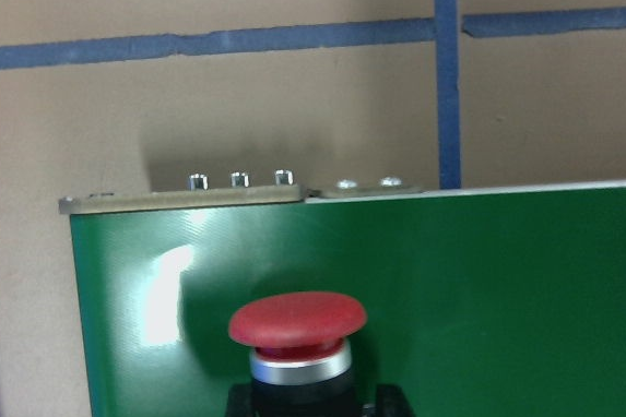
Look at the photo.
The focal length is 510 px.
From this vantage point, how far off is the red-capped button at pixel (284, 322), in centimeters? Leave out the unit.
15.2
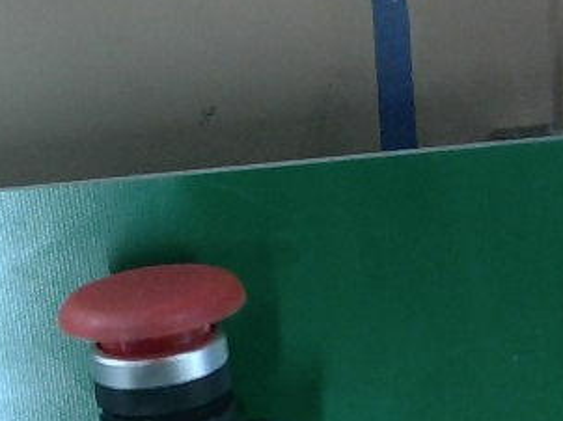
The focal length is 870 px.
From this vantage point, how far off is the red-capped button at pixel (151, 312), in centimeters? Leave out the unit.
17.7
